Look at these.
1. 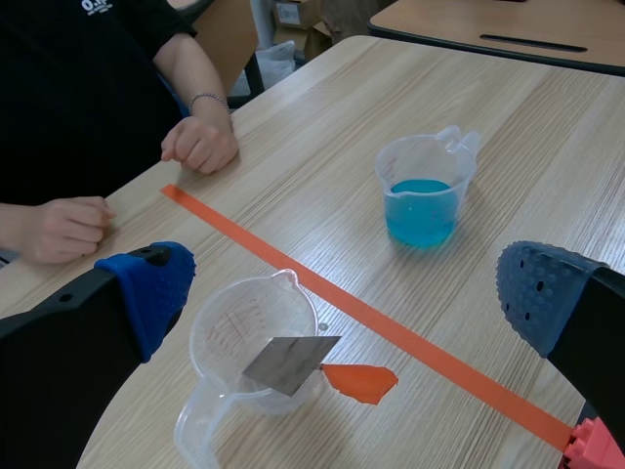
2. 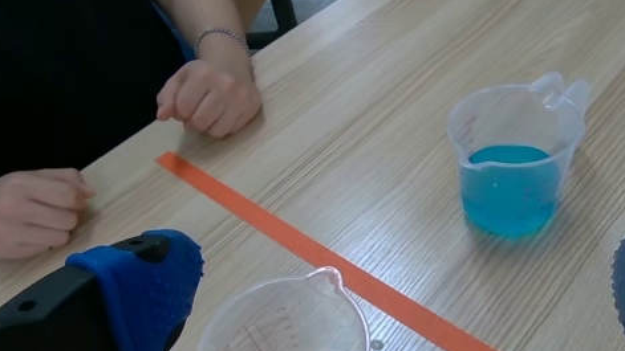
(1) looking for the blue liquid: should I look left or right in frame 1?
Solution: right
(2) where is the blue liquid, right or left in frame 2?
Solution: right
